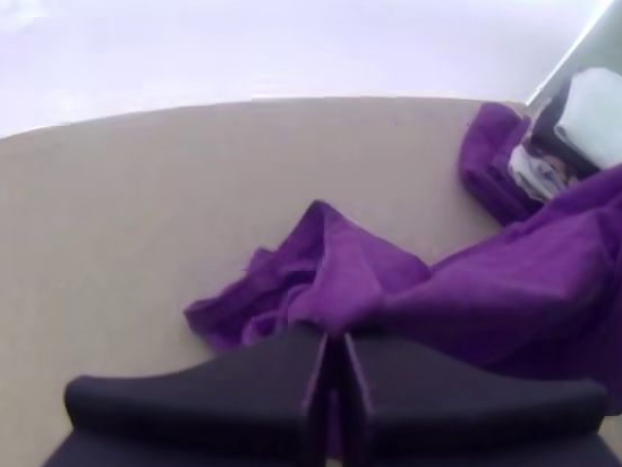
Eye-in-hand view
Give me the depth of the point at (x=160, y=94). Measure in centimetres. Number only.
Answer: 47.1
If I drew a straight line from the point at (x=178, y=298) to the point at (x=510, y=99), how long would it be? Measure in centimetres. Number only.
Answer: 93.3
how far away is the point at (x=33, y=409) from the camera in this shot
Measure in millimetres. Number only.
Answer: 193
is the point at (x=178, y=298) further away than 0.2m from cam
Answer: yes
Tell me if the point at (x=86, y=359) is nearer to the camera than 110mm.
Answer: no
